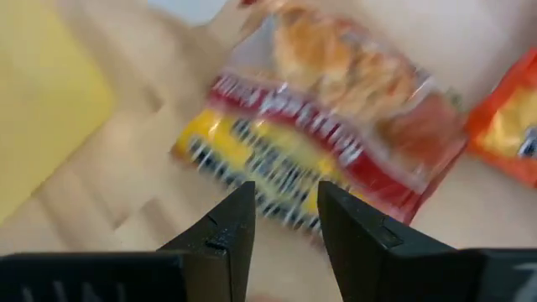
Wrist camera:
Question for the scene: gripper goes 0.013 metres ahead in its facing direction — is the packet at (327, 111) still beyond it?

yes

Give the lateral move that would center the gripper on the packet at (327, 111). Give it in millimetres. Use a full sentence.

Relative to the jaws, the side-to-side position of the packet at (327, 111) is 17 millimetres right.

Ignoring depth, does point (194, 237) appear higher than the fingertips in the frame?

No.

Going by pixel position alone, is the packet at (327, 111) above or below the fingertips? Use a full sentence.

The packet at (327, 111) appears above the fingertips in the shot.

